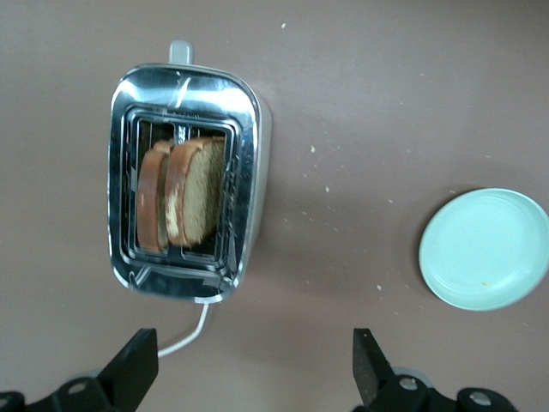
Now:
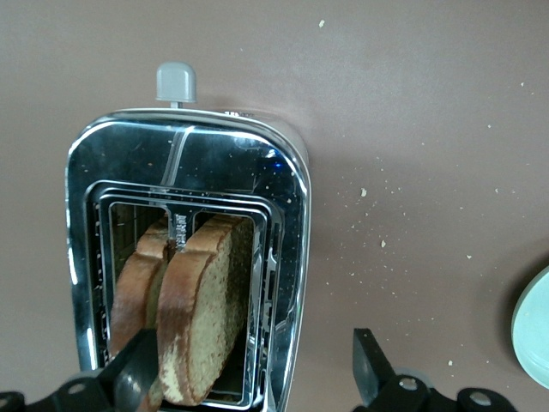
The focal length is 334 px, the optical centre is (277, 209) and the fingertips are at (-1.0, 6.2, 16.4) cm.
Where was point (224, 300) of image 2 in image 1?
[206, 189]
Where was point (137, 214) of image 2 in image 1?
[153, 132]
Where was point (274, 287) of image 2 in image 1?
[236, 176]
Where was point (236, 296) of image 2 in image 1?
[213, 194]
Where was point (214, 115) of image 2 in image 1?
[204, 68]
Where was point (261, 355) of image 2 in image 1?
[227, 226]
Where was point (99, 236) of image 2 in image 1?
[130, 141]
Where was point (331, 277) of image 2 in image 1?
[288, 215]
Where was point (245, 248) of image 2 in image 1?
[221, 161]
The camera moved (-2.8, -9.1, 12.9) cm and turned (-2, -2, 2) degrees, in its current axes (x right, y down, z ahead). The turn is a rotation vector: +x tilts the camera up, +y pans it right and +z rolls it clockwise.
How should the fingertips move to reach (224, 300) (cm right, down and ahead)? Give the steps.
Same point in image 1: (206, 189)
Lens distortion: small
Without the rotation = (206, 189) rotated by (2, 2, -2) degrees = (217, 180)
Parallax in y = 180 - 300 = -120 px
Pixels from centre = 180 - 209 = -29 px
Depth = (focal length × move down - pixels from centre × move ahead) / parallax = (334 × (-9.1) - (-29) × 12.9) / (-120) = (-3039.4 - (-374.1)) / (-120) = -2665.3 / (-120) = 22.2 cm
Right of the camera = (x - centre x) × depth / focal length = (224 - 277) × 22.2 / 334 = -3.5 cm
Down from the camera = (y - centre y) × depth / focal length = (300 - 209) × 22.2 / 334 = 6.0 cm
Offset = (right, down, depth) - fingertips = (-3.5, 6.0, 22.2) - (-1.0, 6.2, 16.4) = (-2.5, -0.2, 5.8) cm
Is that point where the fingertips would close? no
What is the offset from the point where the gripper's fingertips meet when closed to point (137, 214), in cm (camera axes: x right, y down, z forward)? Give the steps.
Same point in image 1: (153, 132)
Lens distortion: small
Without the rotation = (153, 132) rotated by (2, 2, -2) degrees = (162, 125)
Parallax in y = 125 - 214 = -89 px
Pixels from centre = 125 - 209 = -84 px
Depth = (focal length × move down - pixels from centre × move ahead) / parallax = (334 × (-9.1) - (-84) × 12.9) / (-89) = (-3039.4 - (-1083.6)) / (-89) = -1955.8 / (-89) = 22.0 cm
Right of the camera = (x - centre x) × depth / focal length = (137 - 277) × 22.0 / 334 = -9.2 cm
Down from the camera = (y - centre y) × depth / focal length = (214 - 209) × 22.0 / 334 = 0.3 cm
Offset = (right, down, depth) - fingertips = (-9.2, 0.3, 22.0) - (-1.0, 6.2, 16.4) = (-8.2, -5.9, 5.6) cm
Is that point where the fingertips would close? no
